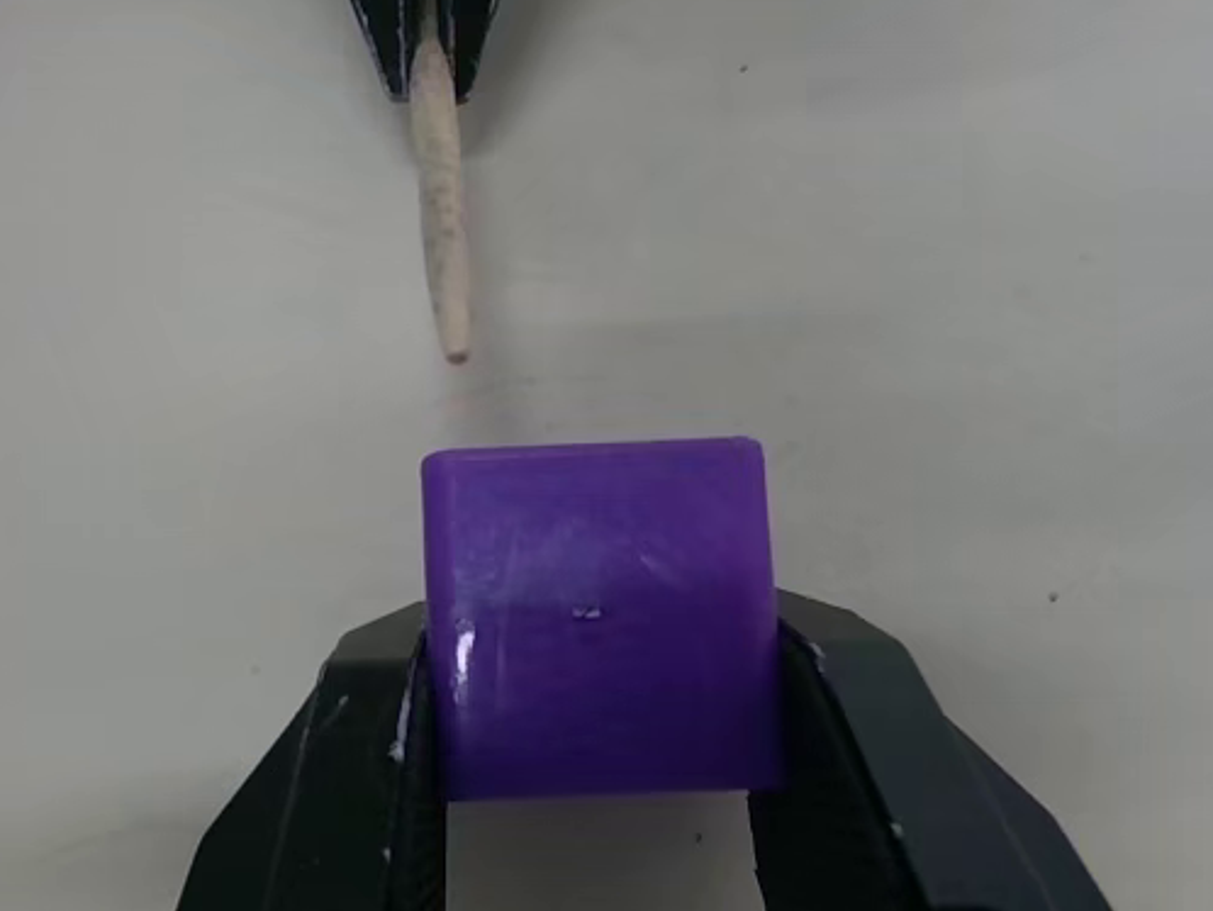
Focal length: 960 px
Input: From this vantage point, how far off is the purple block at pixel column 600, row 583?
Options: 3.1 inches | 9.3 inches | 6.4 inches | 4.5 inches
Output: 3.1 inches
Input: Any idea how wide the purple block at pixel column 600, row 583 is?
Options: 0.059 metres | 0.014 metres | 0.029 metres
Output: 0.029 metres
